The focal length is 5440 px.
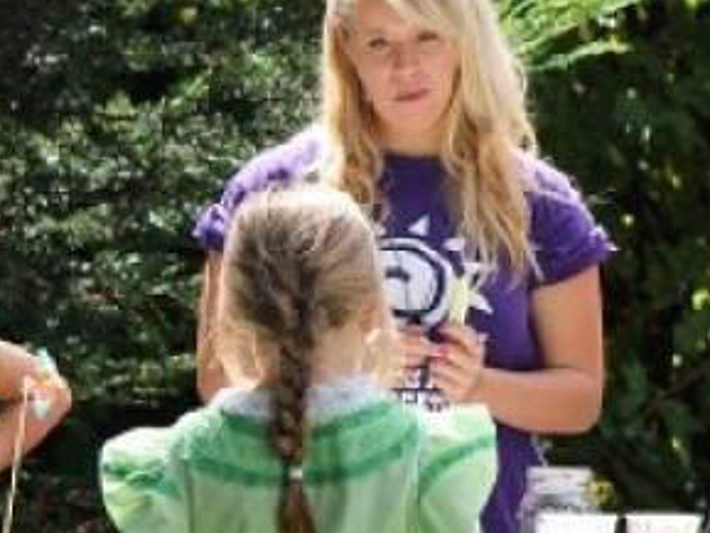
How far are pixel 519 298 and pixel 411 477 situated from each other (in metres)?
0.81

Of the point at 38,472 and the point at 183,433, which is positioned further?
the point at 38,472

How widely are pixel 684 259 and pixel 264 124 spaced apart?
2250 millimetres

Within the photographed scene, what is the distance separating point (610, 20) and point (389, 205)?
4.51 m

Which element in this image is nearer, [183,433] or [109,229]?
[183,433]

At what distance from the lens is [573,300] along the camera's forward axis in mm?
6211

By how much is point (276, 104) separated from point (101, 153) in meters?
0.32

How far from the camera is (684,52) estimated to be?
11.0 metres

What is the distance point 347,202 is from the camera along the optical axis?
17.9ft

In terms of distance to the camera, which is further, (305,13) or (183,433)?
(305,13)

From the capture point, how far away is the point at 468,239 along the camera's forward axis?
6.10 m

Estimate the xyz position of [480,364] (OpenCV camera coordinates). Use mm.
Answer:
(137, 108, 5954)

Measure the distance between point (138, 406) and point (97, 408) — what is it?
0.08 m

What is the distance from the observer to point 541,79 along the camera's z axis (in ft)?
34.9

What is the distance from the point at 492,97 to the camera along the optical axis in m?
6.13

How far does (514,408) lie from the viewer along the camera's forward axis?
6.04 m

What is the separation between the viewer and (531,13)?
8.93 metres

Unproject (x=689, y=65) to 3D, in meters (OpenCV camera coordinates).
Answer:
(0.68, -0.41, 11.00)

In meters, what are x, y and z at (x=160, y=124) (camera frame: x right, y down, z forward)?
(-0.31, -0.23, 8.77)

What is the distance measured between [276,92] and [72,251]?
1.39 ft

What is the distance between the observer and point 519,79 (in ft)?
21.0
